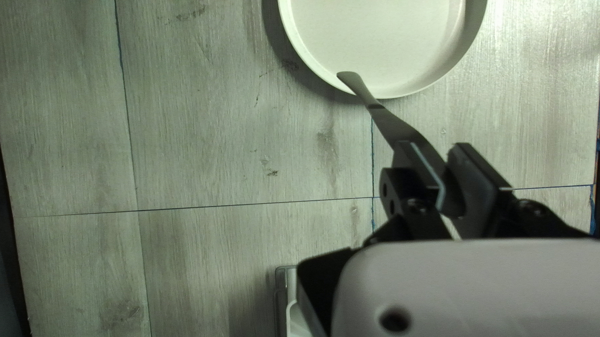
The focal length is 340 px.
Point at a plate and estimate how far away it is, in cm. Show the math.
Pixel: (382, 37)
Opposite edges: (295, 49), (467, 49)
Size in the image = 467 - 295 = 172 px
Real size ~ 21.1 cm
Distance = focal length * real size / size in the image = 340 * 21.1 / 172 = 41.7 cm
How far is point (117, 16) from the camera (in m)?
0.405
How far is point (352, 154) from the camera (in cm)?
44.1
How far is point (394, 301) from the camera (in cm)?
6.9
